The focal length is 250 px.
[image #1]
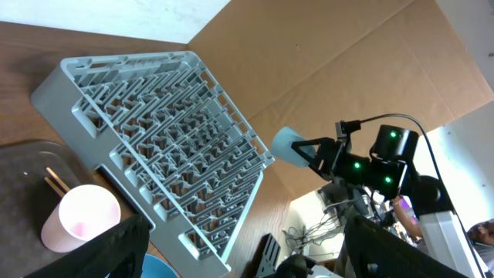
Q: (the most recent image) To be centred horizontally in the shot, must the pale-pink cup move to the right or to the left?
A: right
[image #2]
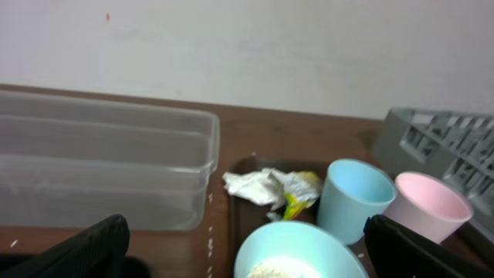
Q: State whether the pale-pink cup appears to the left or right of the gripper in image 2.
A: right
